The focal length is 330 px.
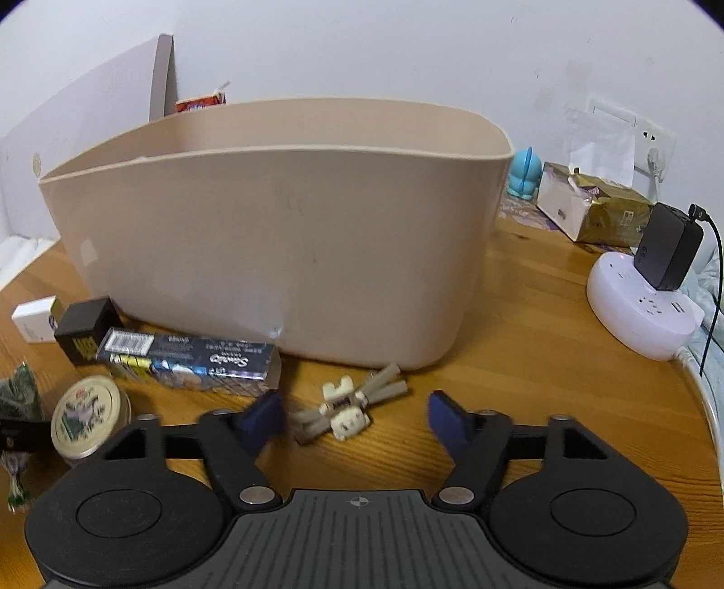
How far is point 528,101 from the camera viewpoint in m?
0.385

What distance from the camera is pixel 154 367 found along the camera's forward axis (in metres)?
0.152

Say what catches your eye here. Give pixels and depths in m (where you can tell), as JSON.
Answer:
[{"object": "tissue box", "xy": [588, 212], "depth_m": 0.284}, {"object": "black charger", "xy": [668, 246]}, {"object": "blue figurine", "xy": [525, 172], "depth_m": 0.370}]

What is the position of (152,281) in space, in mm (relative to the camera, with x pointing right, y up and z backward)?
(-110, 20, -157)

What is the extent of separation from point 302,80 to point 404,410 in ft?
1.842

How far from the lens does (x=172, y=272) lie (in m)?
0.148

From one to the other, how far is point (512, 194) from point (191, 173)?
41.1 cm

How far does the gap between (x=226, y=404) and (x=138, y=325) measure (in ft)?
0.329

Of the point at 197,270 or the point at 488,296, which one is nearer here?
the point at 197,270

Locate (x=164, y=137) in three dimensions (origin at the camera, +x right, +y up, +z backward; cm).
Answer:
(-19.0, 17.9, -26.0)

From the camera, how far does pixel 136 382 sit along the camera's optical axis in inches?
6.64

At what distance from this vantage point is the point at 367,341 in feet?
0.517

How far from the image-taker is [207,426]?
0.084 meters

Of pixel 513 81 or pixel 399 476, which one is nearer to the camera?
pixel 399 476

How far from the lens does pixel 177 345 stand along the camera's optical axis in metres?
0.161

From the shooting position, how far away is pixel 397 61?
1.349 feet

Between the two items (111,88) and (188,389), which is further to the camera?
(111,88)
